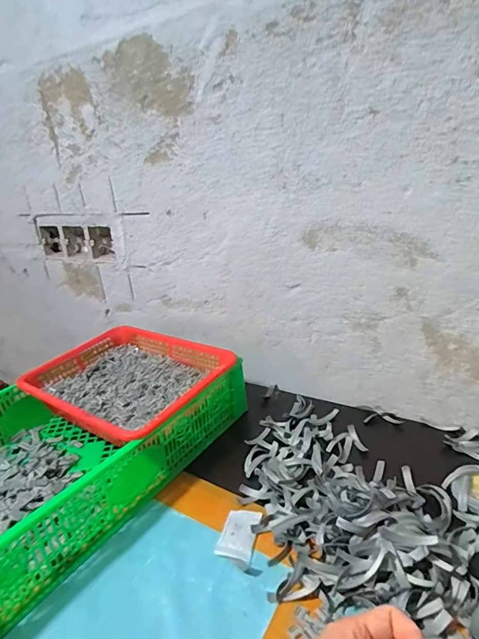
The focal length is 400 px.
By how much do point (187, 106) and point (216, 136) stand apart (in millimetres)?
66

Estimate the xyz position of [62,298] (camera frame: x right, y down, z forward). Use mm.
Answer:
(-443, -53, 1009)

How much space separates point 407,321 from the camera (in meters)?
0.59

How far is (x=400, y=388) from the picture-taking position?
0.63 m

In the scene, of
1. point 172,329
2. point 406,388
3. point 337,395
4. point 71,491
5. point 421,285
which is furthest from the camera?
point 172,329

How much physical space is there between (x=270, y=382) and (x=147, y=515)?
331 mm

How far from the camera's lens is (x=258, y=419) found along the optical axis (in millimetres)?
677

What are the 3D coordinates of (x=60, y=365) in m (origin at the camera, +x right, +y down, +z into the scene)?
(-0.311, 0.080, 0.699)

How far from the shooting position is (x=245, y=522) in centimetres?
47.4

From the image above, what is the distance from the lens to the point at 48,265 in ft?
3.17

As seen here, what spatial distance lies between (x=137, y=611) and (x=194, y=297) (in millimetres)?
511

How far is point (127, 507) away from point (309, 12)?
662 millimetres

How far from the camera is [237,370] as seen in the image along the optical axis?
0.65 metres

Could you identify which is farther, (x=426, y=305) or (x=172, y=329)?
(x=172, y=329)

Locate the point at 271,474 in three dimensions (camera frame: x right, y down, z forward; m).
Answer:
(0.042, 0.205, 0.534)

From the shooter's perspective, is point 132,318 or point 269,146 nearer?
point 269,146

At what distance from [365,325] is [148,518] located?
403 mm

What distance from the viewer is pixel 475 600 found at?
371mm

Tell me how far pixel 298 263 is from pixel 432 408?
0.30 m

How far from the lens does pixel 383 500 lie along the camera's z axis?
1.449 feet

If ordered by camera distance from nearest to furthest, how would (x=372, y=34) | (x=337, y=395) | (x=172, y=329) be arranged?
(x=372, y=34), (x=337, y=395), (x=172, y=329)

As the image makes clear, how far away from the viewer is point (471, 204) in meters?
0.49

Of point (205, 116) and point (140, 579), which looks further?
point (205, 116)
